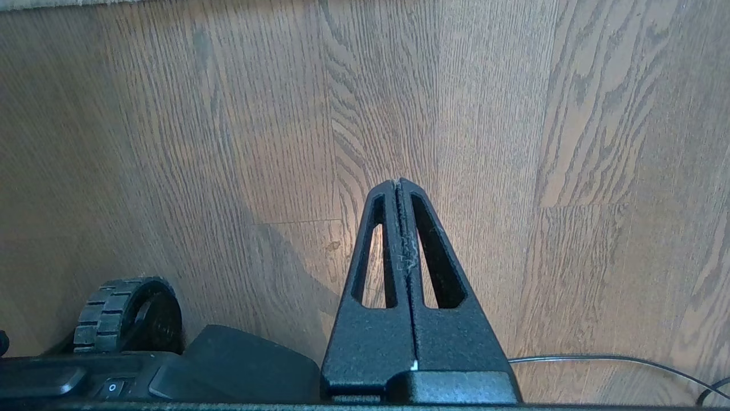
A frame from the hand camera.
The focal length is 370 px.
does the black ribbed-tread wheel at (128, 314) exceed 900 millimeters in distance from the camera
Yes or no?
No
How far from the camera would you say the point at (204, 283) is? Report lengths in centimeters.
53.3 centimeters
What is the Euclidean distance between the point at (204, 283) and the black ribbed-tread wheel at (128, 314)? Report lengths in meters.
0.110 meters
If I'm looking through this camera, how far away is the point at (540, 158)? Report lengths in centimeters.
44.5 centimeters
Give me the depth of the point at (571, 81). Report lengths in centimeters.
40.9 centimeters
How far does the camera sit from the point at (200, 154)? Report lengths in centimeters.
45.5 centimeters
